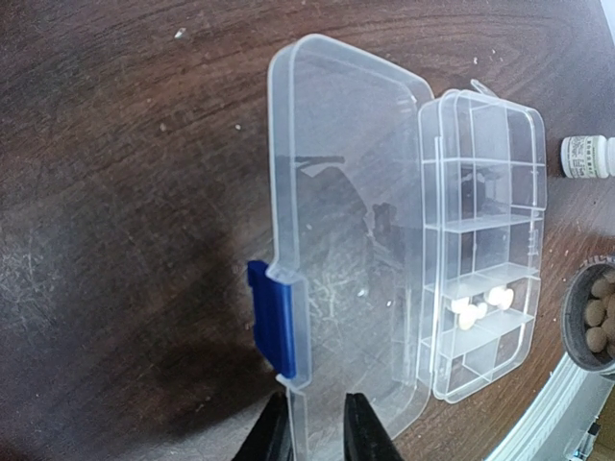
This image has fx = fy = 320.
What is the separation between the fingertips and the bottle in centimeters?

21.9

